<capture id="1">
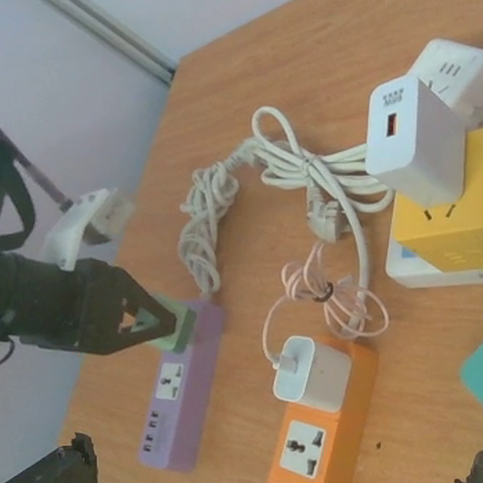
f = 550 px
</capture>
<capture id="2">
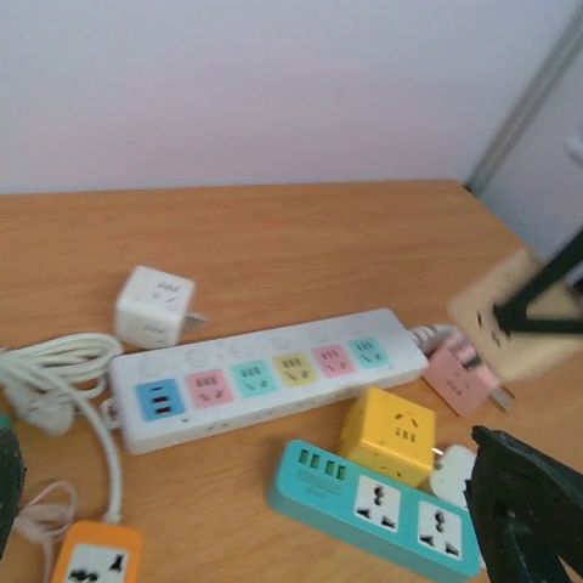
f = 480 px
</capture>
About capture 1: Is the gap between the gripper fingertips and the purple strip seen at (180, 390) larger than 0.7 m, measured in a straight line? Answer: no
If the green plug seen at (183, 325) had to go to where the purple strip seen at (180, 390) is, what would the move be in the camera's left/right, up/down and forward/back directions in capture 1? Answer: left by 0.005 m, then down by 0.060 m, then forward by 0.012 m
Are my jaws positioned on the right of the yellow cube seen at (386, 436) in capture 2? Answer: no
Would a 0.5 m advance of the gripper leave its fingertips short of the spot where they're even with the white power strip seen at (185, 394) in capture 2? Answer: no
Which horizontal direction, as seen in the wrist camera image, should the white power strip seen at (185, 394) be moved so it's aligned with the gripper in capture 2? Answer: right
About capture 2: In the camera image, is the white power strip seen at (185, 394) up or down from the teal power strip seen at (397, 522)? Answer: up
